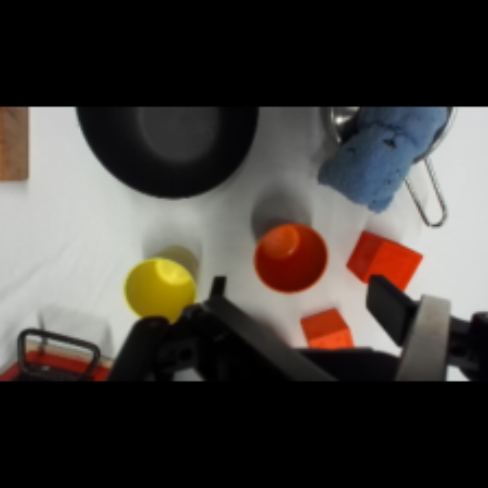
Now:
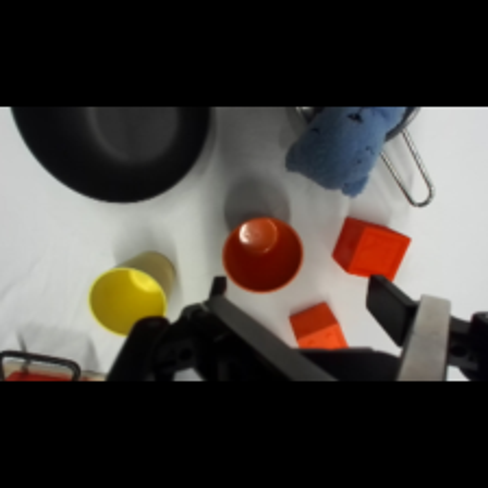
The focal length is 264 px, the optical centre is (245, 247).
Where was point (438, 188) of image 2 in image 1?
[452, 211]
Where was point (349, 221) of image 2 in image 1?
[365, 235]
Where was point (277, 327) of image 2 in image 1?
[287, 328]
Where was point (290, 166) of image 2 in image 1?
[322, 180]
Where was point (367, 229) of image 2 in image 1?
[384, 244]
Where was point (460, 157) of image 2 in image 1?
[472, 186]
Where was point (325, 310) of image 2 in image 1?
[336, 316]
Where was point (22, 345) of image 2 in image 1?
[41, 325]
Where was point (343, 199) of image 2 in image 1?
[365, 214]
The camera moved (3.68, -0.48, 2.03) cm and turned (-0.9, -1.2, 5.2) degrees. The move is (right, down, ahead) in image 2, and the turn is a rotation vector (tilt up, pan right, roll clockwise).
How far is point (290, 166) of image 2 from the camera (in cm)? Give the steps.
Match in image 1: (322, 180)
Lens distortion: small
Without the rotation = (322, 180) rotated by (0.9, 1.2, -5.2) degrees = (322, 168)
Shift in x = 322 - 290 = 32 px
Pixels from centre = 322 - 245 = 77 px
Depth = (focal length · move right - pixels from centre · move ahead) / shift = (264 · 3.68 - 77 · 2.03) / 32 = (971.52 - 156.31) / 32 = 815.21 / 32 = 25.5 cm
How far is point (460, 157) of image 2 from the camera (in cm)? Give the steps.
Match in image 1: (472, 186)
Lens distortion: small
Without the rotation = (472, 186) rotated by (0.9, 1.2, -5.2) degrees = (476, 159)
Shift in x = 476 - 460 = 16 px
Pixels from centre = 476 - 245 = 231 px
Depth = (focal length · move right - pixels from centre · move ahead) / shift = (264 · 3.68 - 231 · 2.03) / 16 = (971.52 - 468.93) / 16 = 502.59 / 16 = 31.4 cm
